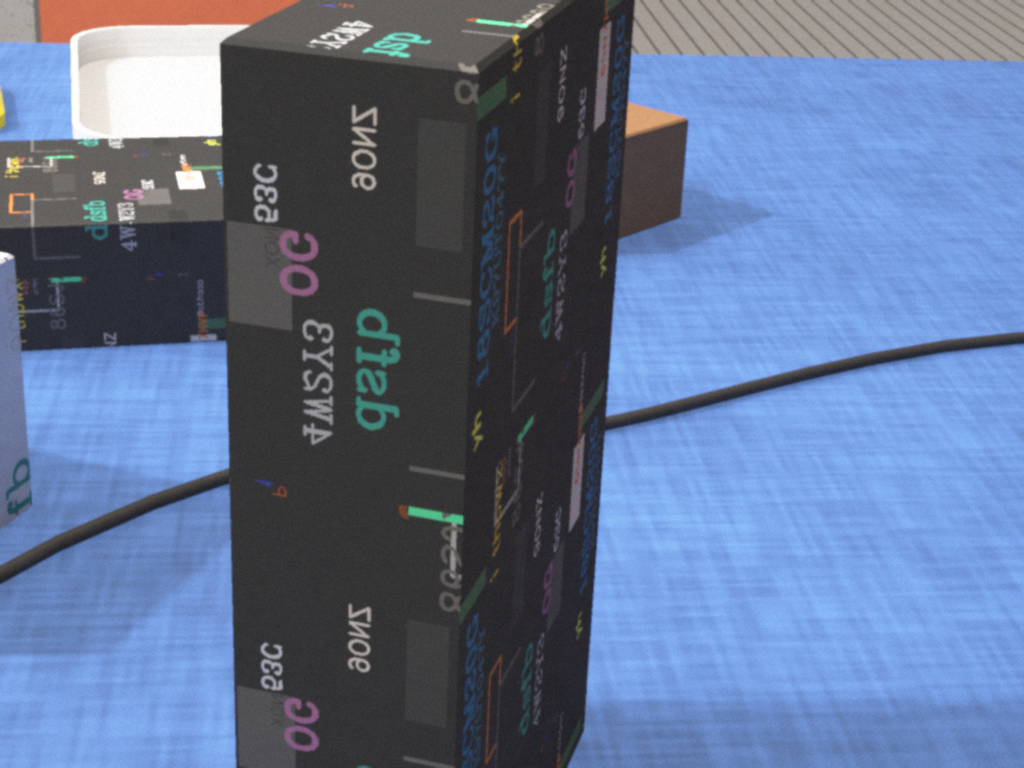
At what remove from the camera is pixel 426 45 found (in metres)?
0.239

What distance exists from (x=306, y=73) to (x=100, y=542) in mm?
230

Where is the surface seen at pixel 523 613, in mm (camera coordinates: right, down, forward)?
(2, 38, 302)

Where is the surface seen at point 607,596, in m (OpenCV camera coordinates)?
(0.022, 0.050, 0.427)

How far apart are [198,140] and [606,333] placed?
313mm

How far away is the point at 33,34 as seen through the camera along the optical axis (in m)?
1.741

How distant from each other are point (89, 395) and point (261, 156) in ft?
0.952

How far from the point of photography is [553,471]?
30.8 cm

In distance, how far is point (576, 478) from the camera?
32.8cm

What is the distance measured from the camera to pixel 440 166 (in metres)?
0.236

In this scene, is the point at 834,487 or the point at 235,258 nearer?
the point at 235,258

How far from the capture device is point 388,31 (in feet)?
0.804

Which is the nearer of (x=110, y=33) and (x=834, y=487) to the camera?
(x=834, y=487)

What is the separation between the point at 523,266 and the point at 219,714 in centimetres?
15.2

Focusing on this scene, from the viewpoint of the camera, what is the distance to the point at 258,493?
26.4 cm

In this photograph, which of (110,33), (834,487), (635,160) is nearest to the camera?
(834,487)

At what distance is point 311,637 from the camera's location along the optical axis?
10.66 inches

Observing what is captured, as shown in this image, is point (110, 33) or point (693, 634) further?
point (110, 33)

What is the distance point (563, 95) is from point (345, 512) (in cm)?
7.1

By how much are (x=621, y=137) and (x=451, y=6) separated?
0.067 m

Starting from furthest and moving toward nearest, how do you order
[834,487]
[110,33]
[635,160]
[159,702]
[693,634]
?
[110,33] > [635,160] > [834,487] > [693,634] > [159,702]

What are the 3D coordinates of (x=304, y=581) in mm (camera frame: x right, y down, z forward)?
(-31, 29, 267)

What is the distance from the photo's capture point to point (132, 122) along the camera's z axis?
0.762m
